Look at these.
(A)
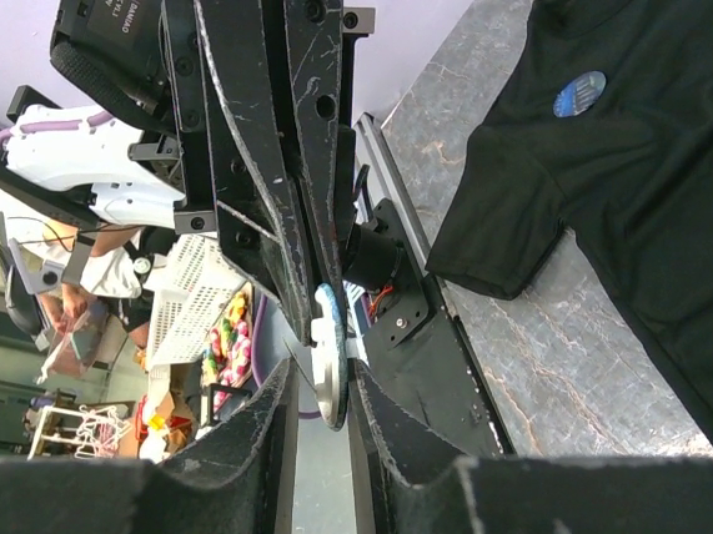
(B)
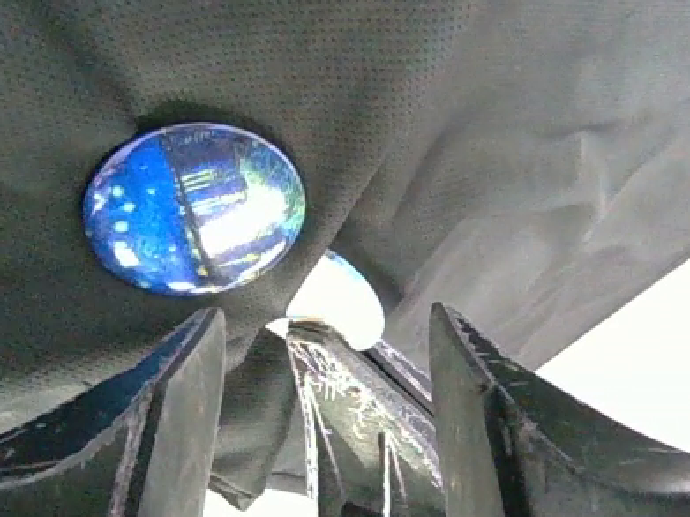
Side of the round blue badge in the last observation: left.
